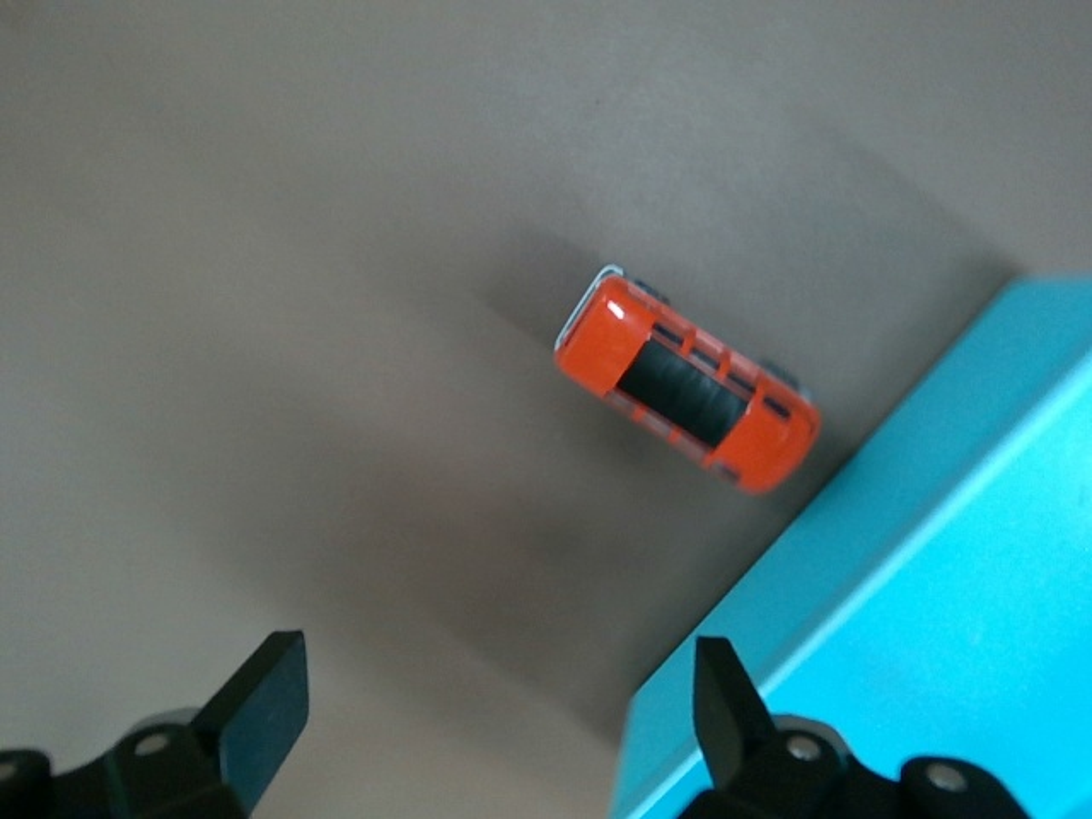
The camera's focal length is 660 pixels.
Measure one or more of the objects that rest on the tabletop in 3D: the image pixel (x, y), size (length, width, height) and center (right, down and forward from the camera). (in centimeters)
orange toy van: [746, 424], [11.3, 4.7, 5.9], [6.2, -1.5, 29.7] cm

